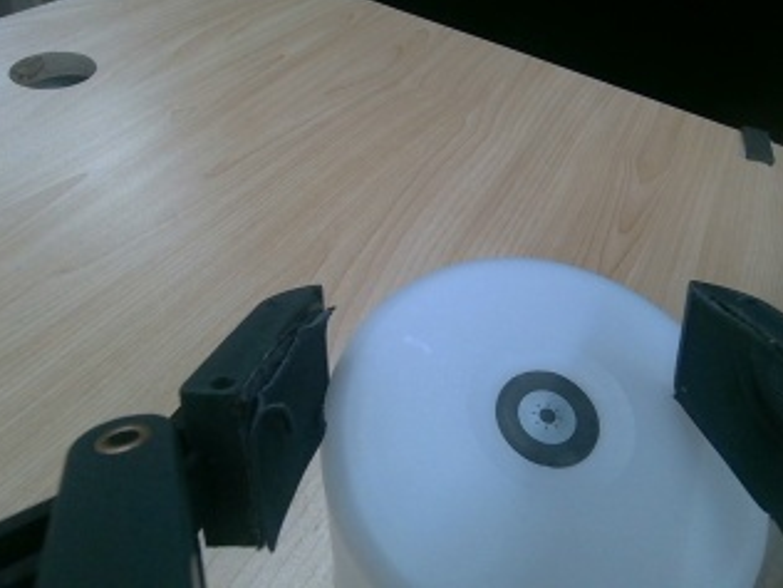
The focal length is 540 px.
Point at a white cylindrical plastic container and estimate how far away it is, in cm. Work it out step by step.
Position in the image: (524, 470)
Edge pixels: (328, 423), (690, 423)
Span in the image = 690 - 328 = 362 px
True span ~ 5.9 cm
Depth = focal length * true span / span in the image = 540 * 5.9 / 362 = 8.8 cm
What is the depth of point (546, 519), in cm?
8.8
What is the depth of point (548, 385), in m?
0.104
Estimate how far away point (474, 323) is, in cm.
11.1
